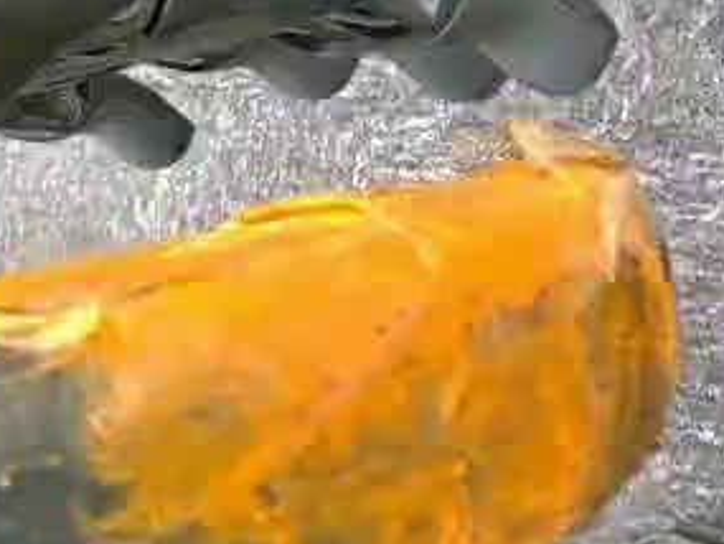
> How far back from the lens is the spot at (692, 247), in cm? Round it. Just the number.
58
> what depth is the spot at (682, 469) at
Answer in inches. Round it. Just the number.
23
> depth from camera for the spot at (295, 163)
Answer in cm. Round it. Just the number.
76
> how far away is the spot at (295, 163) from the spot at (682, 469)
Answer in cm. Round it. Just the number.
34
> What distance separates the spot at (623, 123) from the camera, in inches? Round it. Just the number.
24
